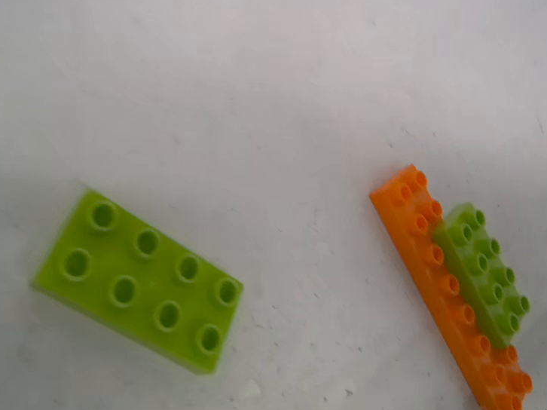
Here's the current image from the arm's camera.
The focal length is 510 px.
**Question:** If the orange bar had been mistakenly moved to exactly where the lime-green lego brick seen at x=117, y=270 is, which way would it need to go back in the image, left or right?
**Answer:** Right.

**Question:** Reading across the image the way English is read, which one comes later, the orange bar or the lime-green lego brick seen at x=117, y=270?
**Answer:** The orange bar.

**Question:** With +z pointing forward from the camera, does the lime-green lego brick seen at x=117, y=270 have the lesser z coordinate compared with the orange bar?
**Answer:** Yes.

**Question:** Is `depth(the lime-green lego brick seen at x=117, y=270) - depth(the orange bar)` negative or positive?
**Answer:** Negative.

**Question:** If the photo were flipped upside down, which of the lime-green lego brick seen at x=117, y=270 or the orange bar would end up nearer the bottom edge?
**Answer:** The orange bar.

